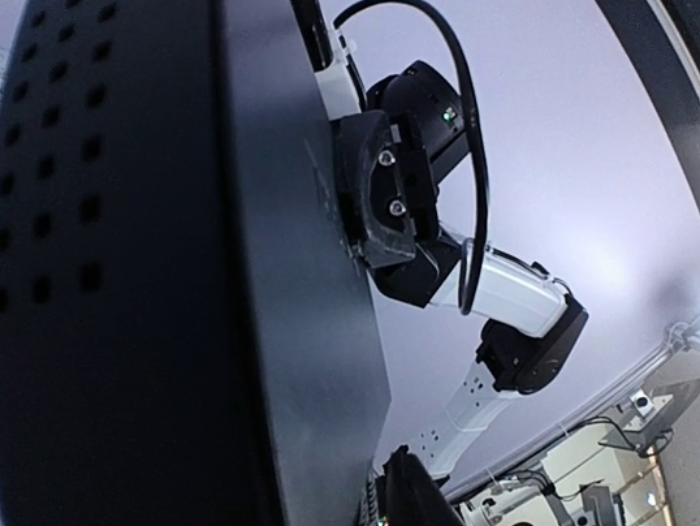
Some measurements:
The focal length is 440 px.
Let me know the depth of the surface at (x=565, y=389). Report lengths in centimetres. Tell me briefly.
83.8 cm or so.
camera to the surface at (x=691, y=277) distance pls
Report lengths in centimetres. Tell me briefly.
About 81.3 cm.
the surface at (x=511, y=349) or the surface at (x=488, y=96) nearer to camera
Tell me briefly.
The surface at (x=511, y=349), it seems.
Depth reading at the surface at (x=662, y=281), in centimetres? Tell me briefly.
81.4 cm.
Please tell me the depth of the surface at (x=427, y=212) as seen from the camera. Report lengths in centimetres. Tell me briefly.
It's 20.6 cm away.
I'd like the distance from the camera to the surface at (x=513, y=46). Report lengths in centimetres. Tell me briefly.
Close to 74.0 cm.
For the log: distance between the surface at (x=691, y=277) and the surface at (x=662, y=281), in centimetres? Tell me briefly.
Roughly 9.4 cm in a straight line.
